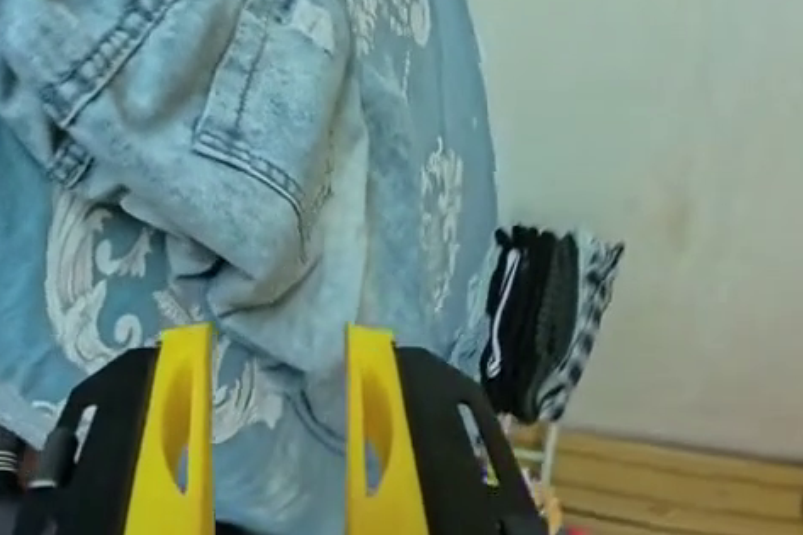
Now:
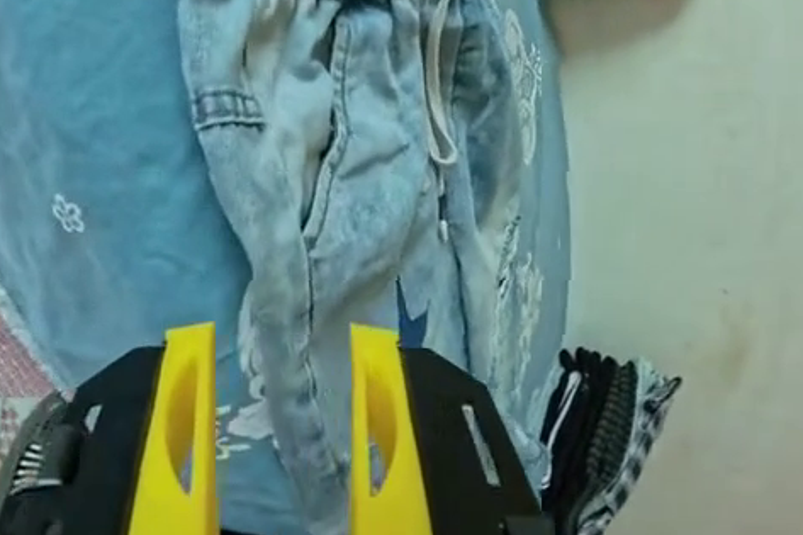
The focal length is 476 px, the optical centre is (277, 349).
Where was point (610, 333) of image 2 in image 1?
[544, 204]
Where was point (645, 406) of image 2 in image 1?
[590, 278]
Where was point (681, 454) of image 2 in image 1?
[634, 316]
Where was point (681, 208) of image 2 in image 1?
[603, 69]
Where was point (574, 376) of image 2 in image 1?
[513, 254]
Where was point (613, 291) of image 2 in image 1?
[541, 162]
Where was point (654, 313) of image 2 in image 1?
[587, 180]
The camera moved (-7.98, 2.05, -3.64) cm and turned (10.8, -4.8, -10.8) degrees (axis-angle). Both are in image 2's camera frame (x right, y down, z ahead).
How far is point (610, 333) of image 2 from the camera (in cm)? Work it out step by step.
Match in image 1: (544, 204)
Lens distortion: too large to triangulate
Depth by eye ≈ 121.7 cm
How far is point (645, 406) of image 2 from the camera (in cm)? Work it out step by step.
Match in image 1: (590, 278)
Lens distortion: too large to triangulate
Depth by eye ≈ 103.0 cm
